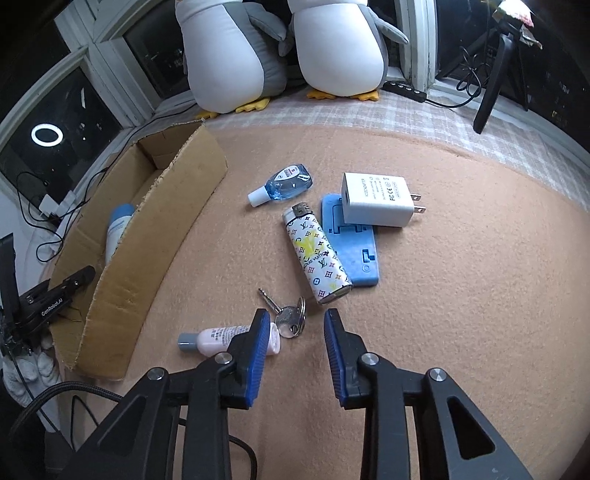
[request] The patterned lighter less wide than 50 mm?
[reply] Yes.
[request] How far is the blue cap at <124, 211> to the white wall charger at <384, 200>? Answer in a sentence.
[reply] The segment joining the blue cap at <124, 211> and the white wall charger at <384, 200> has a length of 278 mm.
